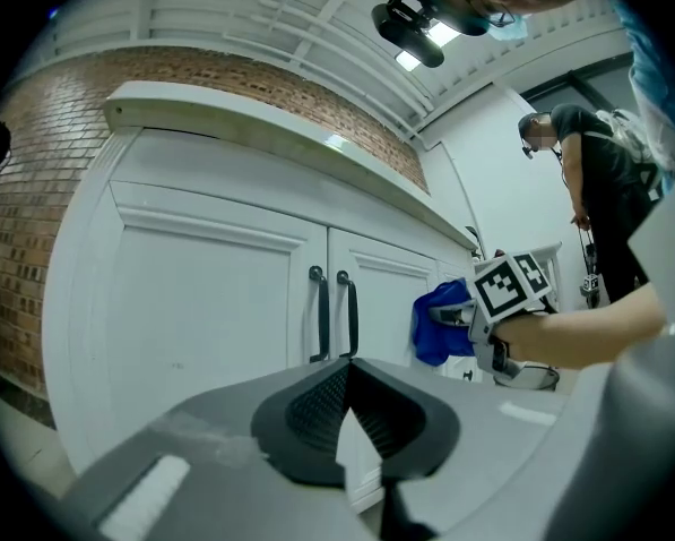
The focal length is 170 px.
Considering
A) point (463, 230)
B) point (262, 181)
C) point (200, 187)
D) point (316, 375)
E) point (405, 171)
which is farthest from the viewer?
point (405, 171)

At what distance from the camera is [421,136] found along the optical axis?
69.13 inches

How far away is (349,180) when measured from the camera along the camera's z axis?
0.883ft

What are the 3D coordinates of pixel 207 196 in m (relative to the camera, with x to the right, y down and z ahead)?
(-0.145, -0.082, 0.157)

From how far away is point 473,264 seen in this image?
0.557 metres

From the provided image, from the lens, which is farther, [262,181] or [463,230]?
[463,230]

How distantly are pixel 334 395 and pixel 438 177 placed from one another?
7.075ft

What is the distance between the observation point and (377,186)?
0.284 m

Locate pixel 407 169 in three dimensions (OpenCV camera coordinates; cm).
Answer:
(69.5, -102.6, 149.5)

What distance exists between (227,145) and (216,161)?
0.033m

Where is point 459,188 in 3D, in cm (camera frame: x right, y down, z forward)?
(119.9, -82.2, 136.9)

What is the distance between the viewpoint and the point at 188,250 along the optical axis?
0.466 ft

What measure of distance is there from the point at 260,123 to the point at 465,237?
60.0 centimetres

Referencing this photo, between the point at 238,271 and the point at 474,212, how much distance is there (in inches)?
70.87

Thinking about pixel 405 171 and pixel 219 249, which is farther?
pixel 405 171

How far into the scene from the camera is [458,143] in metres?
1.355

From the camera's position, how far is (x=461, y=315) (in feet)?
0.714

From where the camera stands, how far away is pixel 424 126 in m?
1.648

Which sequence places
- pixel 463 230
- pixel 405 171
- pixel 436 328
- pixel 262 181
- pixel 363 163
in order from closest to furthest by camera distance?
pixel 262 181, pixel 363 163, pixel 436 328, pixel 463 230, pixel 405 171

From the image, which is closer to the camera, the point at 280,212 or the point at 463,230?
the point at 280,212

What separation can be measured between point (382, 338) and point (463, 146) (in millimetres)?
2182

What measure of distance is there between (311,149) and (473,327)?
0.336 m

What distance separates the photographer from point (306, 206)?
0.223m
